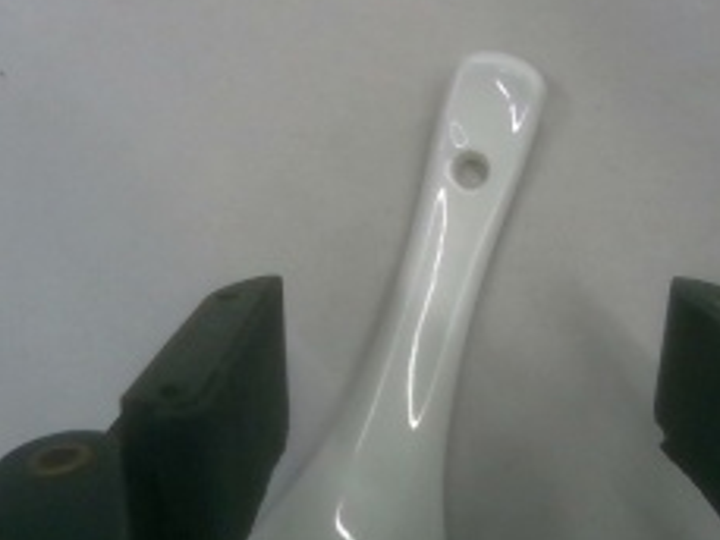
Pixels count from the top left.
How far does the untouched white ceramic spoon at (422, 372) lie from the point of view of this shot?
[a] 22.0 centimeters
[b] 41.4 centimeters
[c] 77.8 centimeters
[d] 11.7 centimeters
[d]
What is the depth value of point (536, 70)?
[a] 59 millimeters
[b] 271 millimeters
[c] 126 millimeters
[c]
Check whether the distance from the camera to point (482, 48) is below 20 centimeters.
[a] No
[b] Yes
[b]
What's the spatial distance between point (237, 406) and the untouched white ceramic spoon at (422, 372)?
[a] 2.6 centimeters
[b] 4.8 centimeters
[b]
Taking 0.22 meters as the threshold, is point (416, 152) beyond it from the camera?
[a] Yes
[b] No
[b]
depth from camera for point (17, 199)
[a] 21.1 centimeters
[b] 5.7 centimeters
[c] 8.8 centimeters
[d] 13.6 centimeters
[d]
